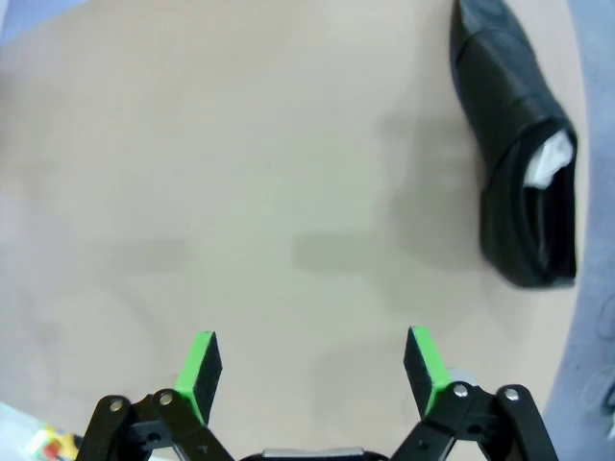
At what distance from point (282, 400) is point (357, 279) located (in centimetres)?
15.9

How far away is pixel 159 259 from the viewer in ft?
1.07

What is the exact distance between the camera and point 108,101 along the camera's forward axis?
30.1 centimetres

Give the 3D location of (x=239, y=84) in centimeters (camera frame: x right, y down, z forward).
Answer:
(-6.1, -13.9, 29.0)

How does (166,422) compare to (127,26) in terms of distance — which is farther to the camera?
(127,26)

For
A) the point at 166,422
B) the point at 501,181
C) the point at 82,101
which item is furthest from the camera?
the point at 82,101

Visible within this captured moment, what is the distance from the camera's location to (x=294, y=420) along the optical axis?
350mm

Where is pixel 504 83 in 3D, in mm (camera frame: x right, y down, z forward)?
(149, -118, 217)

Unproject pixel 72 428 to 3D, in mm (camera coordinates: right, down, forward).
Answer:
(-365, 297, 393)

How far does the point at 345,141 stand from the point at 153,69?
202 millimetres

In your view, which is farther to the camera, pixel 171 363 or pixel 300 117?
pixel 171 363

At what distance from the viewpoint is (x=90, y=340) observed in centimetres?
35.5

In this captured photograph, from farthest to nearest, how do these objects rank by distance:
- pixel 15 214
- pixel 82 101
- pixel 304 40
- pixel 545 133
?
1. pixel 15 214
2. pixel 82 101
3. pixel 304 40
4. pixel 545 133

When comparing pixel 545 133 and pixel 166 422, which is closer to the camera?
pixel 166 422

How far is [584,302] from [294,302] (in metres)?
1.51

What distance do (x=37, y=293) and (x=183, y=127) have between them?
29.5 cm

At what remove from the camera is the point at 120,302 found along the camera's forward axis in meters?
0.34

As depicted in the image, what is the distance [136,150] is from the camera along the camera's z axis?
0.31 meters

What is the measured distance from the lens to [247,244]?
31.7cm

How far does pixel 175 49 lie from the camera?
28.7 cm

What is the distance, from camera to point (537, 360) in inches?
12.46

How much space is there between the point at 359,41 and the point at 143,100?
21.3 centimetres

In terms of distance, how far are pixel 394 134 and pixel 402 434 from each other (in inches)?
12.67
